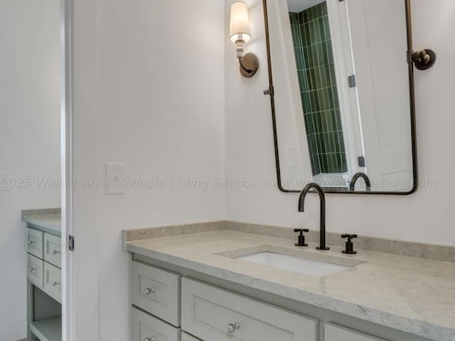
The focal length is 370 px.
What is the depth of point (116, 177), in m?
1.569
